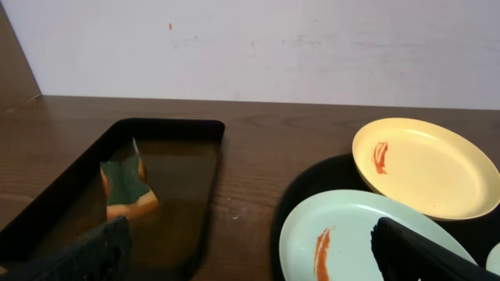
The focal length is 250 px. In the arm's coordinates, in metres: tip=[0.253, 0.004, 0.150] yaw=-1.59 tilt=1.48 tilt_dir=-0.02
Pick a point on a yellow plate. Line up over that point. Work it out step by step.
Yellow plate: at (420, 165)
Where the gripper would land: below the picture
Error right in the picture ≈ 0.251 m
Error up in the picture ≈ 0.235 m
Picture right, in the arm's axes = (cos(yaw), sin(yaw)) = (cos(-1.59), sin(-1.59)) = (-0.019, -1.000)
Picture up, in the arm's axes = (-sin(yaw), cos(yaw)) = (1.000, -0.019)
Move = error right * picture right + error up * picture up = 0.251 * (-0.019, -1.000) + 0.235 * (1.000, -0.019) = (0.230, -0.255) m
Target = tip + move = (0.253, 0.004) + (0.230, -0.255) = (0.483, -0.251) m
Distance to move = sqrt(0.230^2 + (-0.255)^2) = 0.343 m
Already lined up (within 0.02 m)? 0.343 >= 0.02, so no
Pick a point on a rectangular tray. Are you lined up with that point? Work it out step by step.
Rectangular tray: at (177, 143)
Where the gripper would land: below the picture
Error right in the picture ≈ -0.126 m
Error up in the picture ≈ 0.309 m
Picture right, in the arm's axes = (cos(yaw), sin(yaw)) = (cos(-1.59), sin(-1.59)) = (-0.019, -1.000)
Picture up, in the arm's axes = (-sin(yaw), cos(yaw)) = (1.000, -0.019)
Move = error right * picture right + error up * picture up = -0.126 * (-0.019, -1.000) + 0.309 * (1.000, -0.019) = (0.311, 0.120) m
Target = tip + move = (0.253, 0.004) + (0.311, 0.120) = (0.564, 0.124) m
Distance to move = sqrt(0.311^2 + 0.120^2) = 0.333 m
Lined up (within 0.02 m)? 0.333 >= 0.02, so no
